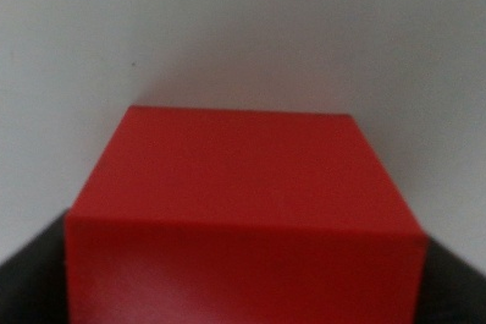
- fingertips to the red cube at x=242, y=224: 37 mm
